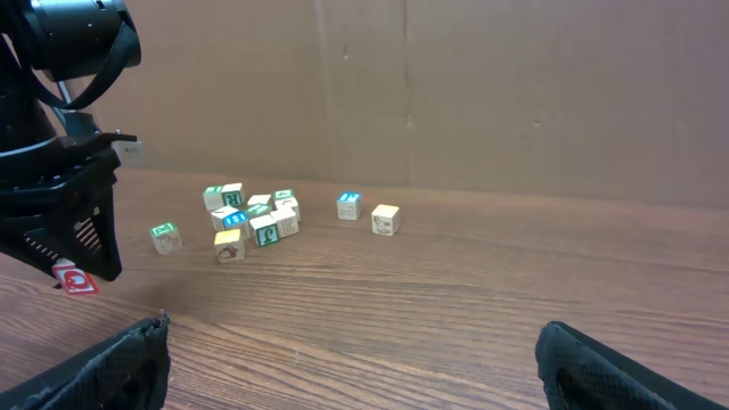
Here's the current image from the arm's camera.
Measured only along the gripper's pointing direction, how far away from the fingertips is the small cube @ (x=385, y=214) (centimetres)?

Roughly 37.0 centimetres ahead of the tips.

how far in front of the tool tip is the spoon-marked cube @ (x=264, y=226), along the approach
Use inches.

Looks like 14.3 inches.

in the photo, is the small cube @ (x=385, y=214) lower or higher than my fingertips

In the photo, the small cube @ (x=385, y=214) appears higher than the fingertips.

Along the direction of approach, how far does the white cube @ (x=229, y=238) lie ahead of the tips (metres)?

Close to 0.333 metres.

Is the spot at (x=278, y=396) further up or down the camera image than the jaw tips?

In the camera image, the spot at (x=278, y=396) appears further down.

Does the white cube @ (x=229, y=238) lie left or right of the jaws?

That's left.

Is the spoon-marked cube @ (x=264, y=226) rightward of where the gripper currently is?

No.

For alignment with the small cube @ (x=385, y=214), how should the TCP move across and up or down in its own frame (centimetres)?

Shift 3.0 centimetres right and 14.6 centimetres down.

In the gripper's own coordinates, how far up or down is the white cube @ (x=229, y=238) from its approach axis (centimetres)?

It's 16.2 centimetres down in the gripper's frame.

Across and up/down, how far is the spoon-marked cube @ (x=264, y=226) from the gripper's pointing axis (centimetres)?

It's 13.1 centimetres left and 16.1 centimetres down.

